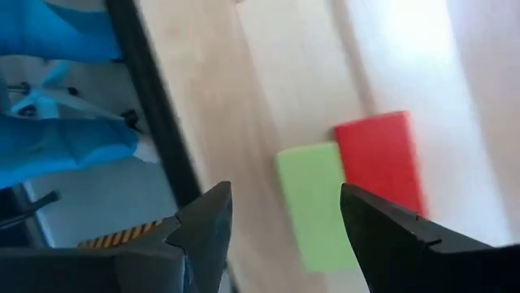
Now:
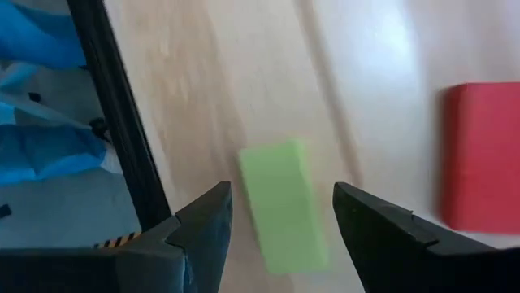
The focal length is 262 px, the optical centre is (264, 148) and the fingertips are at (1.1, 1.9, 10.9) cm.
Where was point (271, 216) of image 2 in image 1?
[309, 218]
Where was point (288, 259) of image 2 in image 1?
[325, 259]
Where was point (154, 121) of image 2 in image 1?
[192, 125]
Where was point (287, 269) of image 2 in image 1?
[321, 268]
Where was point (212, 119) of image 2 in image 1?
[247, 122]
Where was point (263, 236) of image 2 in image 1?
[300, 234]
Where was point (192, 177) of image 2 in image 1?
[229, 177]
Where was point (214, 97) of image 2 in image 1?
[249, 103]
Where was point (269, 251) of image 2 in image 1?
[305, 249]
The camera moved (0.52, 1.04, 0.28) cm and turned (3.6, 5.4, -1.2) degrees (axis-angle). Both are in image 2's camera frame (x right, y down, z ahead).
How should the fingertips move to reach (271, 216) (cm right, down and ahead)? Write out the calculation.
In image 1: (309, 218)
Lens distortion: small
With the camera's turn undone = (309, 218) rotated by (-3.6, -5.4, 1.2) degrees = (283, 236)
Parallax in y = 236 - 216 = 20 px
Pixels from centre = 236 - 148 = 88 px
Depth = (focal length * move down - pixels from centre * move ahead) / parallax = (262 * 1.04 - 88 * 0.28) / 20 = (272.48 - 24.64) / 20 = 247.84 / 20 = 12.4 cm
Right of the camera = (x - centre x) * depth / focal length = (271 - 264) * 12.4 / 262 = 0.3 cm
Down from the camera = (y - centre y) * depth / focal length = (216 - 148) * 12.4 / 262 = 3.2 cm
Offset = (right, down, depth) - fingertips = (0.3, 3.2, 12.4) - (1.1, 1.9, 10.9) = (-0.8, 1.3, 1.5) cm
Between the fingers? maybe
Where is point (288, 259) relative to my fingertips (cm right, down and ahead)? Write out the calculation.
In image 1: (325, 259)
Lens distortion: small
With the camera's turn undone = (325, 259) rotated by (-3.6, -5.4, 1.2) degrees = (298, 278)
Parallax in y = 278 - 259 = 19 px
Pixels from centre = 278 - 148 = 130 px
Depth = (focal length * move down - pixels from centre * move ahead) / parallax = (262 * 1.04 - 130 * 0.28) / 19 = (272.48 - 36.4) / 19 = 236.08 / 19 = 12.4 cm
Right of the camera = (x - centre x) * depth / focal length = (288 - 264) * 12.4 / 262 = 1.1 cm
Down from the camera = (y - centre y) * depth / focal length = (259 - 148) * 12.4 / 262 = 5.3 cm
Offset = (right, down, depth) - fingertips = (1.1, 5.3, 12.4) - (1.1, 1.9, 10.9) = (0.0, 3.4, 1.5) cm
Between the fingers? no
